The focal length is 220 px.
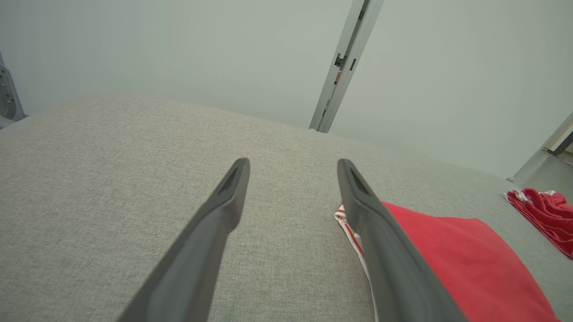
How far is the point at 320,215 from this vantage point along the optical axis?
0.254 m

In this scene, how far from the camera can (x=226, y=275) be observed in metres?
0.178

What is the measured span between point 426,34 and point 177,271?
83.3cm

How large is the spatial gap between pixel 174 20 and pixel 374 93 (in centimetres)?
63.8

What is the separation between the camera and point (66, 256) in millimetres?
155

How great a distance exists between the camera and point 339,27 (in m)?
0.620

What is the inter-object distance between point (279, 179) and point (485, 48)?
83.7 cm

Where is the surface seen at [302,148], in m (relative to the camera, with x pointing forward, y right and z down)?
(0.378, 0.026, -0.008)

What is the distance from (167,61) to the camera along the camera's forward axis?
24.96 inches

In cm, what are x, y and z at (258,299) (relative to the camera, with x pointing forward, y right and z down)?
(17.0, -2.4, 11.7)

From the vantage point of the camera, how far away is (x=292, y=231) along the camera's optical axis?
22.7cm

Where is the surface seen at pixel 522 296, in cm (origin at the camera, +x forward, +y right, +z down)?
(19.2, 22.4, 13.9)

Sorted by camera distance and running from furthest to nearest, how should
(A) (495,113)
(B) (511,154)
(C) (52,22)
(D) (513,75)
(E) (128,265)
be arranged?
(B) (511,154) > (A) (495,113) > (D) (513,75) > (C) (52,22) > (E) (128,265)

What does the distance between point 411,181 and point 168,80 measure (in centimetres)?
70.5

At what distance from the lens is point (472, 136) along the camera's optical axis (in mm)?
845

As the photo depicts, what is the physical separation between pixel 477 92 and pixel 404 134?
0.281m

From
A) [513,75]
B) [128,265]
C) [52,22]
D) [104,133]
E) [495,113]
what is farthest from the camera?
[495,113]

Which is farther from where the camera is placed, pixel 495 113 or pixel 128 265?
pixel 495 113

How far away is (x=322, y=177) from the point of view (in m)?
0.316

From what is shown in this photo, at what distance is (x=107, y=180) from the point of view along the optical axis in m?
0.220

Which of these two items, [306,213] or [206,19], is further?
[206,19]

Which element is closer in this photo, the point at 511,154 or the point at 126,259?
the point at 126,259

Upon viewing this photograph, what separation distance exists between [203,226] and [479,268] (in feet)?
0.889
